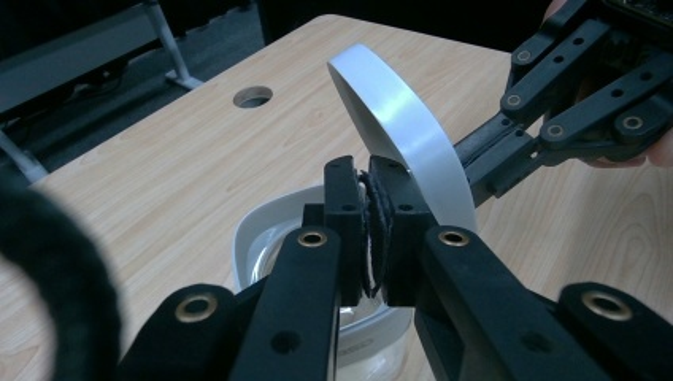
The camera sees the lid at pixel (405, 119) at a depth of 10 cm.
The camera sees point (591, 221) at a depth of 27 cm.
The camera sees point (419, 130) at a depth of 10 cm.
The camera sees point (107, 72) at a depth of 166 cm.
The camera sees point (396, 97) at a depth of 11 cm.
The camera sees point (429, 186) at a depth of 10 cm.
